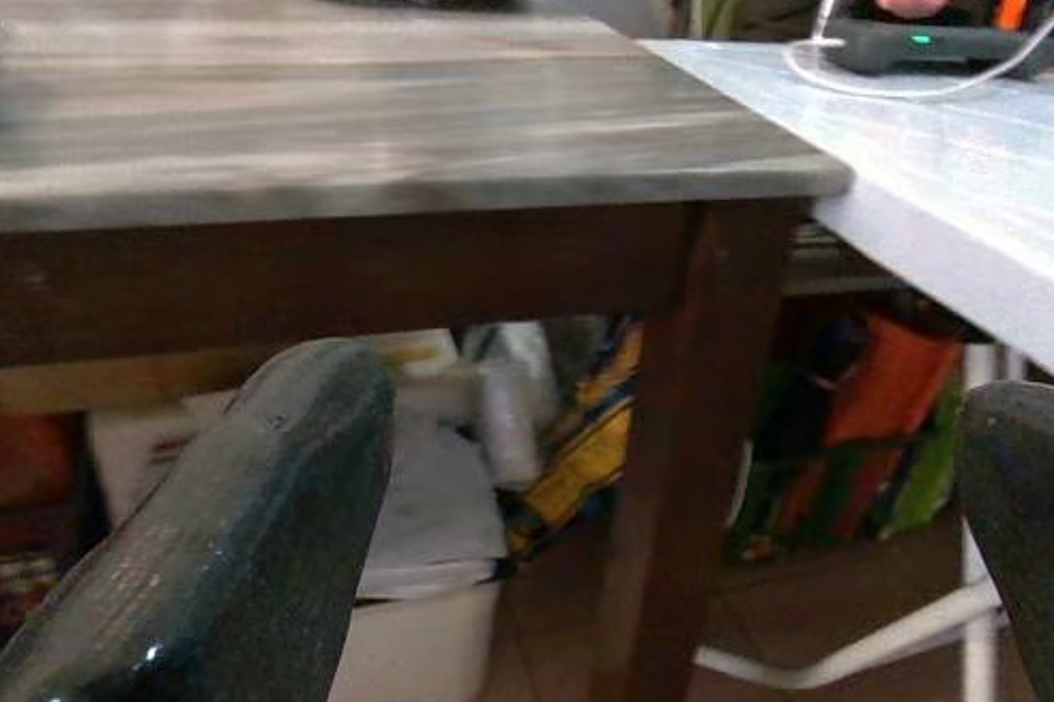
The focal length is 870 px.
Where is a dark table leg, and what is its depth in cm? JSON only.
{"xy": [707, 344], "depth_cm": 51.7}
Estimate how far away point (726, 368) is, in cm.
53.0
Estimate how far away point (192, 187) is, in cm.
34.4
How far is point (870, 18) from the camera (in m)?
0.789
